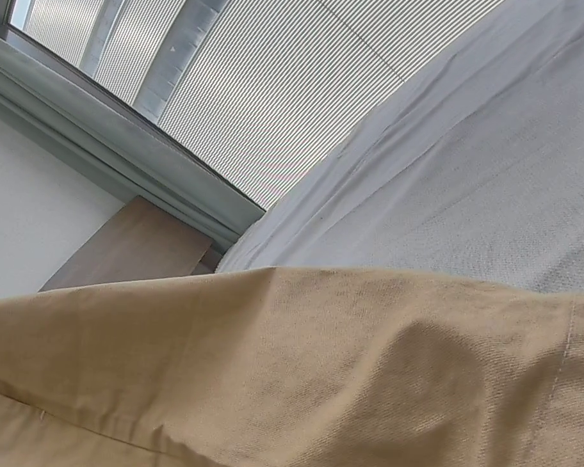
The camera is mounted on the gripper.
Where along the depth axis is pixel (164, 91), counting from the camera (m)? -> 1.3 m
Compute the norm of the vector from pixel (64, 90) to pixel (37, 164). Report lengths in m. -> 0.4 m
Estimate the true distance between pixel (164, 91) and pixel (267, 201). Report lengths in m. -> 0.6 m
